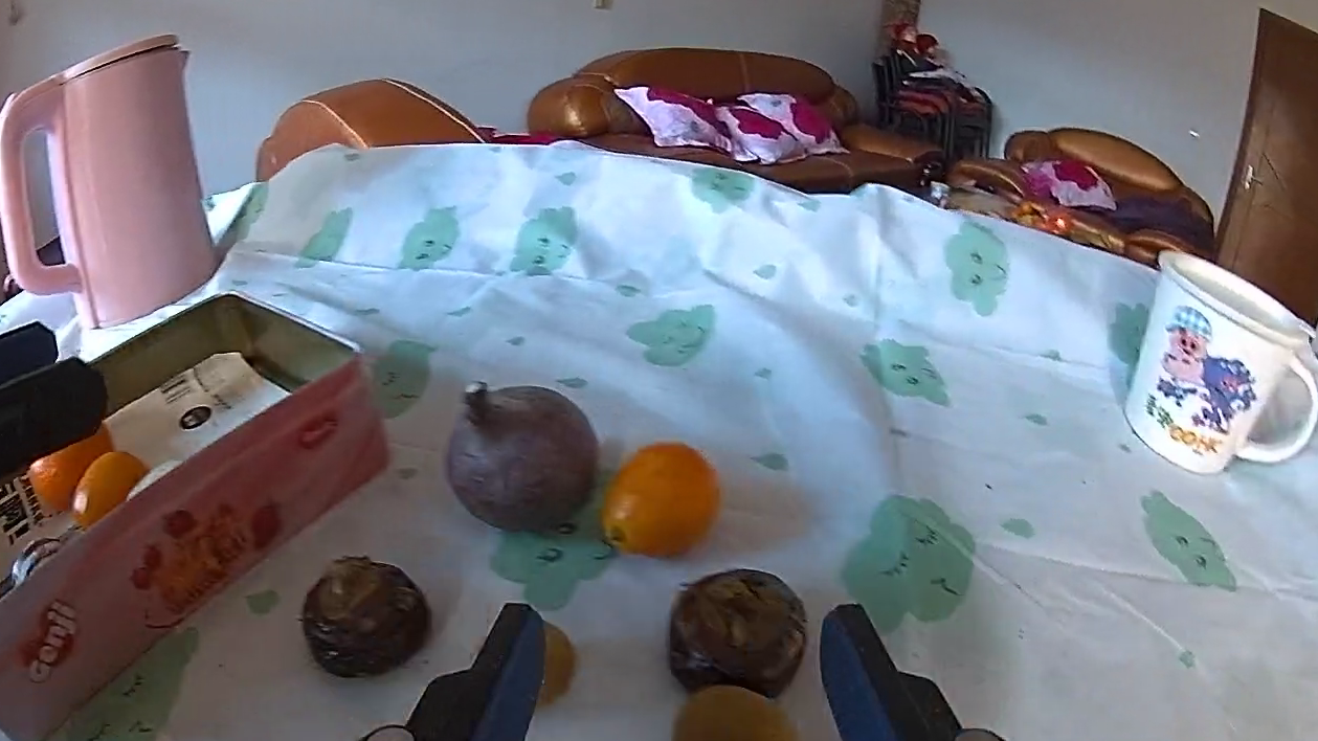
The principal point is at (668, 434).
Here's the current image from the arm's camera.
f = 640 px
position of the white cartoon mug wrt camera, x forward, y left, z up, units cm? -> 22.7, -26.4, 5.3
